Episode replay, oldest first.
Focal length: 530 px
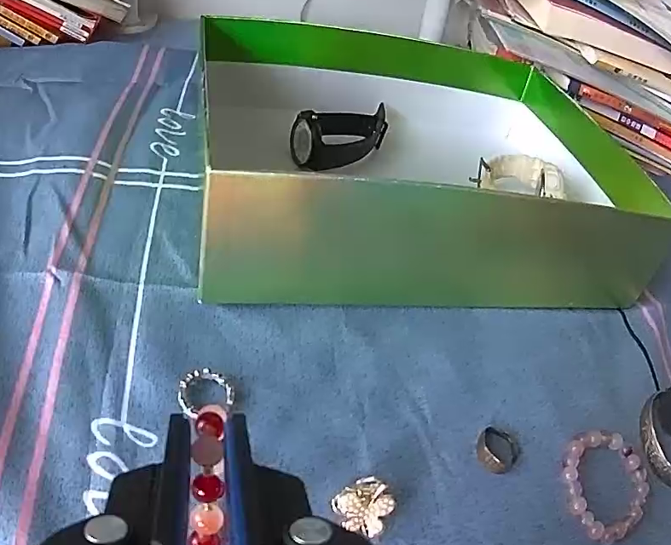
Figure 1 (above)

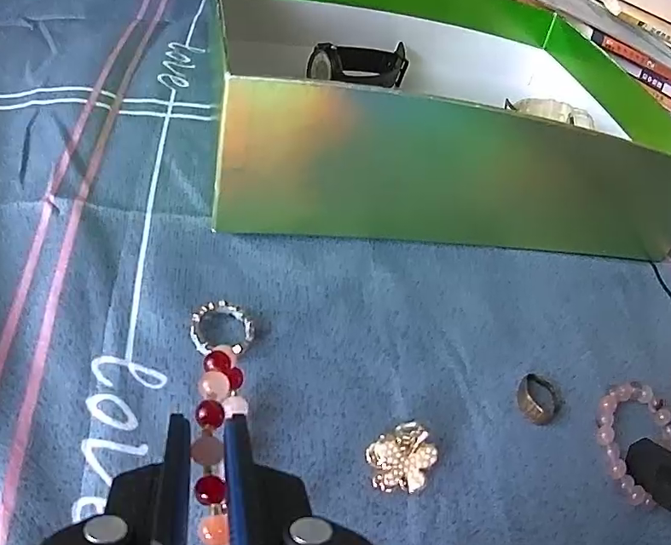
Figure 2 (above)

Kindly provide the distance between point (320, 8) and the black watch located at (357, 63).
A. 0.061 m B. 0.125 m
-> A.
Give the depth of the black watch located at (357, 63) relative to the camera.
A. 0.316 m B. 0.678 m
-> A.
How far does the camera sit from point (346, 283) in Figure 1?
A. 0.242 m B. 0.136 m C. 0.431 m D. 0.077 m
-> A.
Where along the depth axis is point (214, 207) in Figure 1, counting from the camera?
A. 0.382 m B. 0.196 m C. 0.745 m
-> B.
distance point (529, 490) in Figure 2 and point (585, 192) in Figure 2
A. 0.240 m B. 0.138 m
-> B.
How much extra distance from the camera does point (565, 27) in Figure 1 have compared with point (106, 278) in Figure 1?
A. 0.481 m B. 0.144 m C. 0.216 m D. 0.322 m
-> B.
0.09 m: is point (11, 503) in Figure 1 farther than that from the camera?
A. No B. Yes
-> B.
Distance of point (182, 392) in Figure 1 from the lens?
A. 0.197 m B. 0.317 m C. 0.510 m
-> A.
